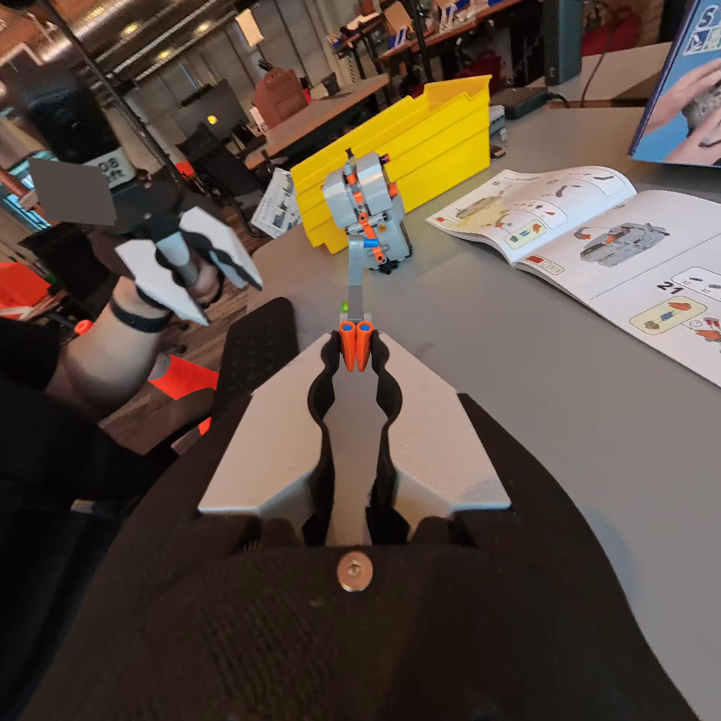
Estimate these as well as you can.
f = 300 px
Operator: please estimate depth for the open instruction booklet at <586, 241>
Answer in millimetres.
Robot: The open instruction booklet at <586, 241> sits about 248 millimetres away.
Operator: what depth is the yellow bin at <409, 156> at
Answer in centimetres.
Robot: Its depth is about 40.5 centimetres.
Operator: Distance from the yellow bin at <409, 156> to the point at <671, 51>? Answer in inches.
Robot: About 9.7 inches, straight-line.
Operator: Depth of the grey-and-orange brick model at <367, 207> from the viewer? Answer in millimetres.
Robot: Looks like 320 millimetres.
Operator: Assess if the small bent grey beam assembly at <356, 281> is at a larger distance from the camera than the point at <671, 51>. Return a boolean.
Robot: false
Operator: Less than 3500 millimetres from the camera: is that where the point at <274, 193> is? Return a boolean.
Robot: true
